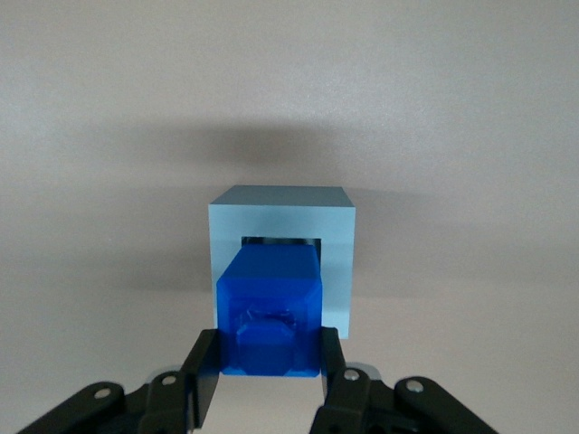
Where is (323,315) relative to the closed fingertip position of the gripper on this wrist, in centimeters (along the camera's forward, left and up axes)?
(7.3, -2.9, -1.1)

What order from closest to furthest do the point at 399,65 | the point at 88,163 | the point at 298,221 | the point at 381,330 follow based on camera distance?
the point at 298,221, the point at 399,65, the point at 88,163, the point at 381,330

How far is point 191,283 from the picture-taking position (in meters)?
0.311

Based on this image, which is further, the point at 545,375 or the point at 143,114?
the point at 545,375

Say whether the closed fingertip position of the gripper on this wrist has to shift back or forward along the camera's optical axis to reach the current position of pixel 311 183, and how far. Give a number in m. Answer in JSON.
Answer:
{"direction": "forward", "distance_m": 0.133}

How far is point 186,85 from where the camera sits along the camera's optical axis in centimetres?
27.4

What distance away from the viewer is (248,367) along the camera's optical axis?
0.461 ft

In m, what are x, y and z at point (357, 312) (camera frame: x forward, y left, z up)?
(0.312, -0.058, -0.085)

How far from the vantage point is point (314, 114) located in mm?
276

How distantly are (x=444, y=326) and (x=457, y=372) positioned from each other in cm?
4.9

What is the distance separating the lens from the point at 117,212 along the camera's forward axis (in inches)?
11.75

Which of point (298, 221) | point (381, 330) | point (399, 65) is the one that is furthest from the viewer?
point (381, 330)

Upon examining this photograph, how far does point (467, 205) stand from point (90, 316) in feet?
1.151

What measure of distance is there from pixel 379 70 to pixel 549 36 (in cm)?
12.8

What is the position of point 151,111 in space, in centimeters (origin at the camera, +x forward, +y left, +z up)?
(27.9, 11.4, 8.5)

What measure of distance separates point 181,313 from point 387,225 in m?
0.200

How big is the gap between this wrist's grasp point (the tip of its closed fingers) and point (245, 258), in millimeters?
47

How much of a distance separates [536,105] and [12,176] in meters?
0.433

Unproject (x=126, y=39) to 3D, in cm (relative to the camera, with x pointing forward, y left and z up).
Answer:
(26.8, 13.0, 13.8)

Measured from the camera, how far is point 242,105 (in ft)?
0.906

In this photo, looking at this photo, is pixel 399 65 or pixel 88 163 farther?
pixel 88 163

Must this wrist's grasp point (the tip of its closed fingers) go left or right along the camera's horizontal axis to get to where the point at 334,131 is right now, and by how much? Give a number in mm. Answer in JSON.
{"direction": "right", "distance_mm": 42}

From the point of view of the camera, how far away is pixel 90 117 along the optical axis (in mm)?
281

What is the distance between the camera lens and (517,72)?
0.870ft

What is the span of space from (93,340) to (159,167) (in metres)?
0.180

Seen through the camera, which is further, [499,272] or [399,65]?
[499,272]

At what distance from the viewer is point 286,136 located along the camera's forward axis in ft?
0.920
